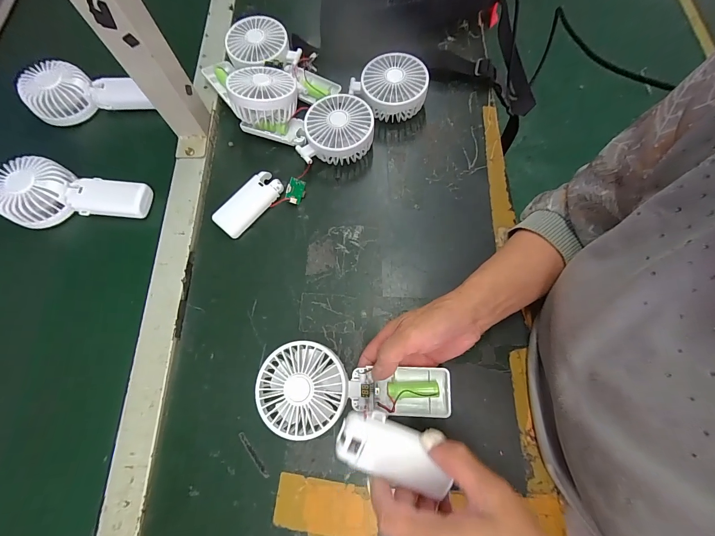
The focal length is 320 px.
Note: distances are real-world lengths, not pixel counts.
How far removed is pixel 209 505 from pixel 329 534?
0.396ft

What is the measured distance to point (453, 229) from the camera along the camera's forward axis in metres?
0.397

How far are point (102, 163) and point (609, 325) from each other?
25.46 inches

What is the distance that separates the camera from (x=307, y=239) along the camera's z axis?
1.325 feet

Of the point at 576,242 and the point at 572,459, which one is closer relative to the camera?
the point at 572,459

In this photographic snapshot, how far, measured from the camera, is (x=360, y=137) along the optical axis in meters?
0.405

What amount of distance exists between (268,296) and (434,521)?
0.269 metres

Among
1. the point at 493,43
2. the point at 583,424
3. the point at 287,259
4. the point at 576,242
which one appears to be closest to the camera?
the point at 583,424

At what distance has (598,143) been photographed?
3.906 feet

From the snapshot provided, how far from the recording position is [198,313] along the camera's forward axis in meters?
0.378

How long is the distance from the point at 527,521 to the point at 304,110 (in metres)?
0.471

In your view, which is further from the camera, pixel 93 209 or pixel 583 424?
pixel 93 209

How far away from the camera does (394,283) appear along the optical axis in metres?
0.380

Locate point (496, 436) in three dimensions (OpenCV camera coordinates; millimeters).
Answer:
(140, 169, 324)

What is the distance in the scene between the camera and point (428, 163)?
0.427m

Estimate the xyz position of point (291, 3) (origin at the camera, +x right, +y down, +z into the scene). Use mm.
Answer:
(-114, -459, 558)

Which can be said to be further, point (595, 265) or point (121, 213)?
point (121, 213)

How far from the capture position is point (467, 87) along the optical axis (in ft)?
1.501

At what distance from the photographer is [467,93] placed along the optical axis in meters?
0.457

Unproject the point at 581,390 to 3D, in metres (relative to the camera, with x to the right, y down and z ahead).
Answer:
(0.175, 0.096, 0.252)

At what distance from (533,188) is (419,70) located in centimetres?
89.6

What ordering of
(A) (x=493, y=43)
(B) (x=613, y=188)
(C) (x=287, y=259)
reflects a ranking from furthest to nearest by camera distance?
1. (A) (x=493, y=43)
2. (C) (x=287, y=259)
3. (B) (x=613, y=188)

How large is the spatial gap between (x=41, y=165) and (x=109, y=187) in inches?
3.43
